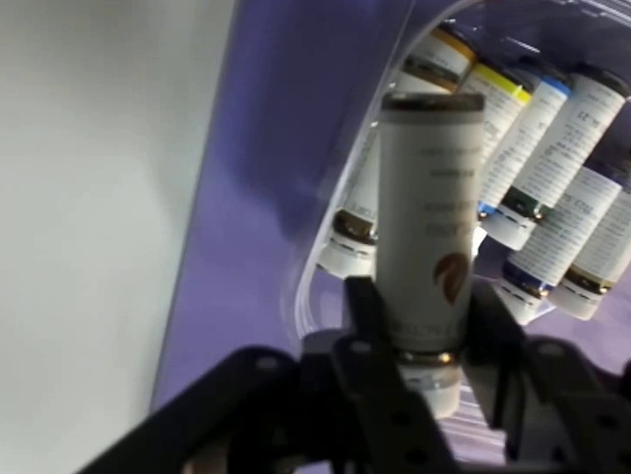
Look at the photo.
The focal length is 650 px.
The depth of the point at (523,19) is 26 centimeters.
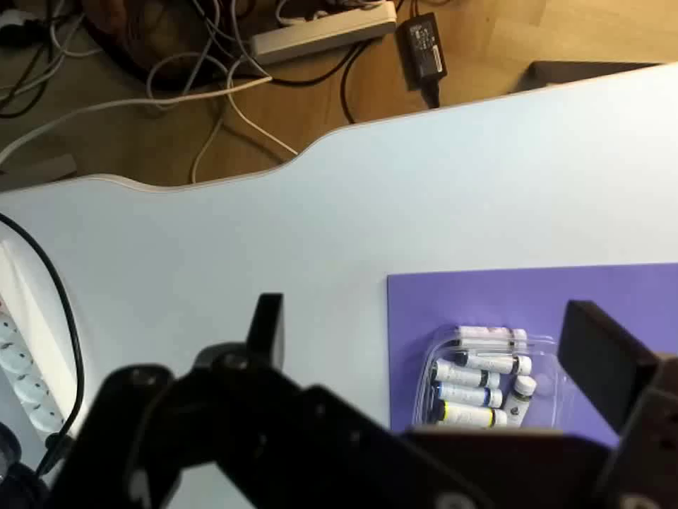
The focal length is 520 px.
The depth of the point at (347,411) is 9 centimeters.
